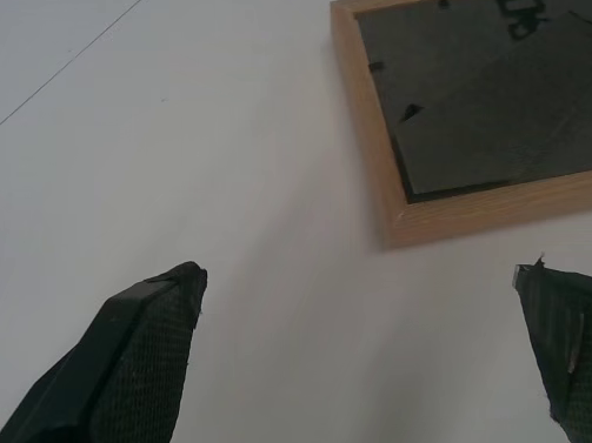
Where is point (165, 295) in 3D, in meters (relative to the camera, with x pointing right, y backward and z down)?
(-0.023, -0.083, 0.013)

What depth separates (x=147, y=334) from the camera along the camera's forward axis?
0.07 m

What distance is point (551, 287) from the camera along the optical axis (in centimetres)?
8.3

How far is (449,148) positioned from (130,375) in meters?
0.14

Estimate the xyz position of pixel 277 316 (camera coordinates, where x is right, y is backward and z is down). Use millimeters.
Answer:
(-7, -173, 36)

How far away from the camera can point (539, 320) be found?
3.48 inches

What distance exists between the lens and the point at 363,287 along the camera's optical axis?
17.8cm

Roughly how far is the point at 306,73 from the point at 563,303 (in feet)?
0.58

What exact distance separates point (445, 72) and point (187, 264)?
0.14 meters

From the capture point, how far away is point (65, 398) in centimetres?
5.9

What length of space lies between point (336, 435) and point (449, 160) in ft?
0.35

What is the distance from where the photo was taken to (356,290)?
0.18 m

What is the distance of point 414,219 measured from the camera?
0.17 metres

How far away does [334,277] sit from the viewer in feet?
0.60

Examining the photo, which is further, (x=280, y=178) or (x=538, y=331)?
(x=280, y=178)

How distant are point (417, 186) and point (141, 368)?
126 mm

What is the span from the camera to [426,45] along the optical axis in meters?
0.20

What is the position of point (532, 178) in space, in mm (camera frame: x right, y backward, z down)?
(87, -167, -16)

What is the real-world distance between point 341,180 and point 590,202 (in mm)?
99

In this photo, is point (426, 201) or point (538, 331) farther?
point (426, 201)
